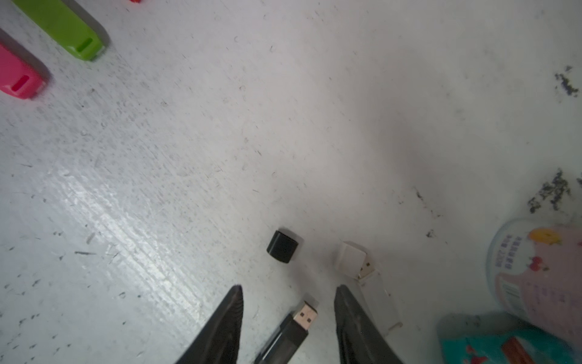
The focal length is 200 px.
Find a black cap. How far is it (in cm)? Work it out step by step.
Pixel: (282, 247)
Edge pixels: (270, 241), (293, 253)
Size in pixels = √((293 − 270)² + (253 − 241)²) = 26 px
Real size ≈ 1.6 cm
Depth = focal length × real size / size in pixels = 200 × 1.6 / 26 = 12.3 cm
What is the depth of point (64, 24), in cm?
11.4
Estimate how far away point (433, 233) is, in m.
0.156
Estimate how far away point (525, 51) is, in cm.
17.6
